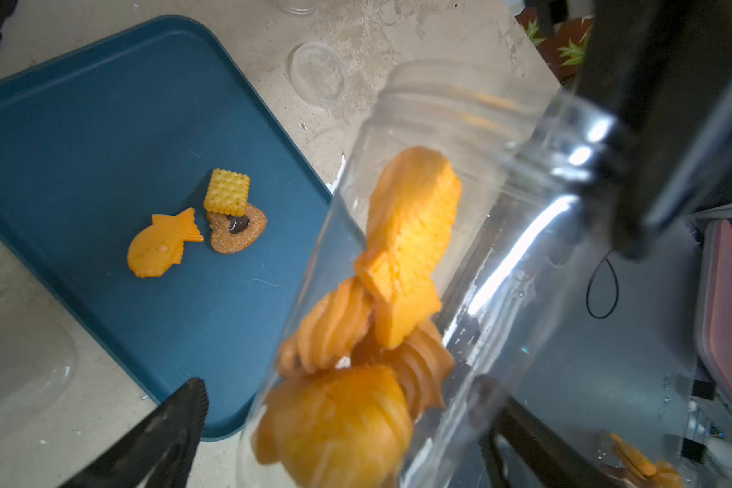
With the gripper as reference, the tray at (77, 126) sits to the left.
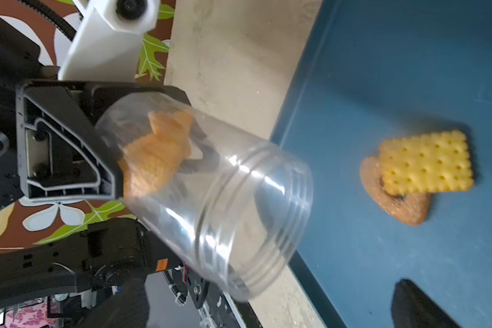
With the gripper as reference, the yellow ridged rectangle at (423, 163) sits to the right.
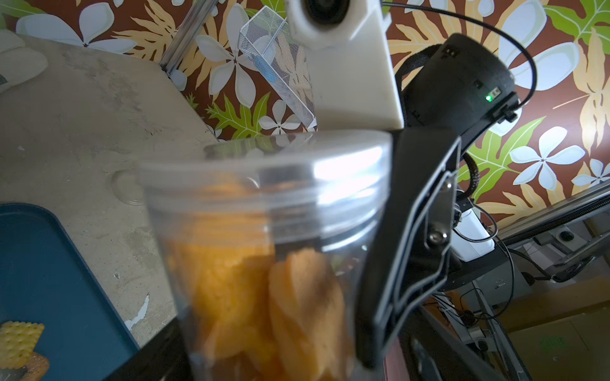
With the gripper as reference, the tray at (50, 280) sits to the left.
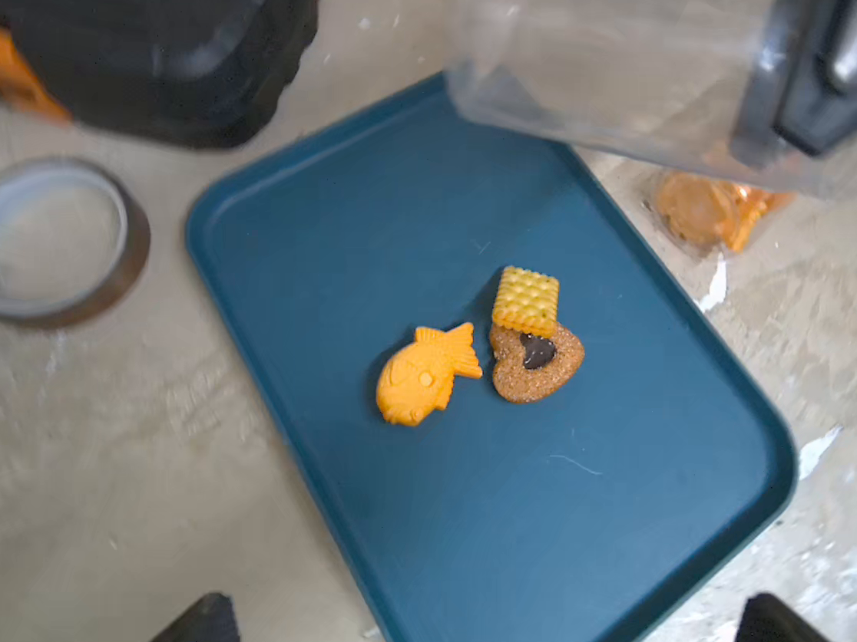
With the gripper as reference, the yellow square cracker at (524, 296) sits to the right.
